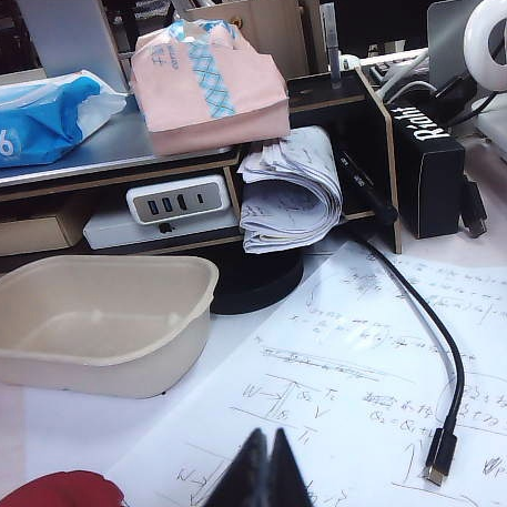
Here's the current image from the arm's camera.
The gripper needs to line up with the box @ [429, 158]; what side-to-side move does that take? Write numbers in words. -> Right by nine centimetres.
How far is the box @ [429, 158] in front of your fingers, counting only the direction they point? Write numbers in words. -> Thirty-two centimetres.
